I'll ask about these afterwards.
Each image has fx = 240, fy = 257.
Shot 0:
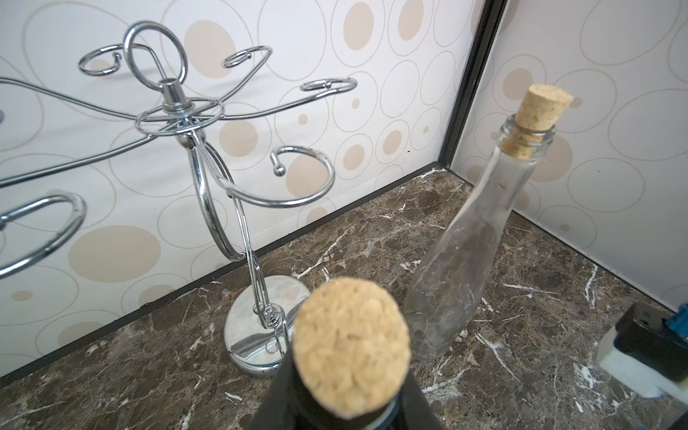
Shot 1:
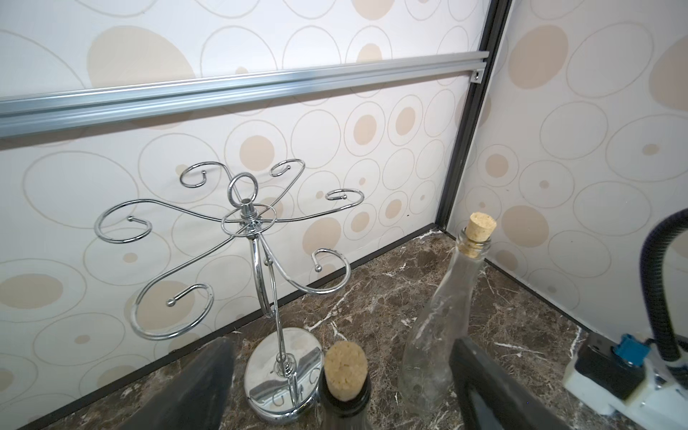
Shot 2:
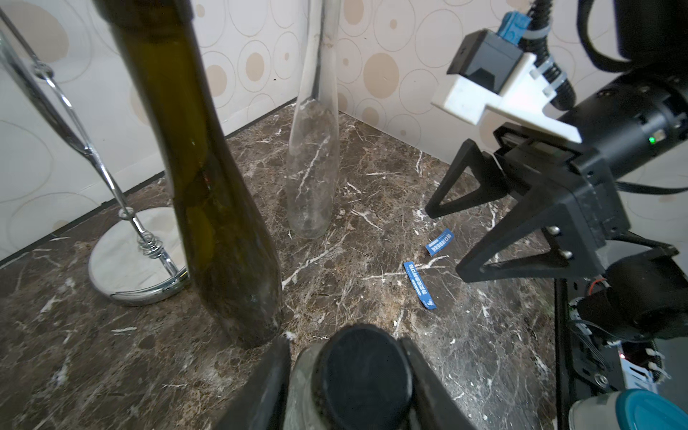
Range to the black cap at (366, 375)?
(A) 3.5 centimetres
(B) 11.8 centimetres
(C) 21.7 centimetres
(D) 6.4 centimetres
D

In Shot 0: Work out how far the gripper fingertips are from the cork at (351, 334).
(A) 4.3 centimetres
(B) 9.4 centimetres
A

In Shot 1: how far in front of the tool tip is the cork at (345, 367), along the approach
1.4 centimetres

